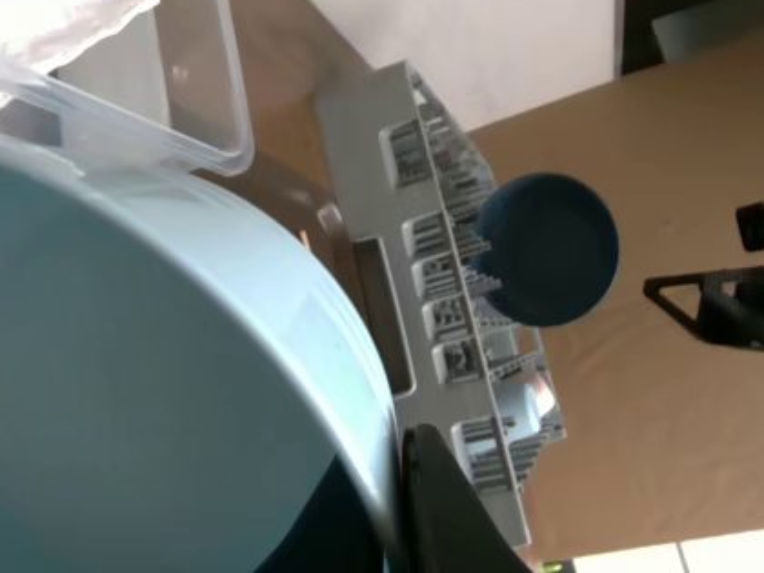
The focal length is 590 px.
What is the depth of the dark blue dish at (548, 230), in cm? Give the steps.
Physical span ≈ 20.0 cm
Edge pixels: (547, 173), (547, 326)
Apparent span = 326 - 173 = 153 px
Distance = focal length × physical span / apparent span = 590 × 20.0 / 153 = 77.1 cm
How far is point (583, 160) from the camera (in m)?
1.121
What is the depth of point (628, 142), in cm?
109.6
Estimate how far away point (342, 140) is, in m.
0.591
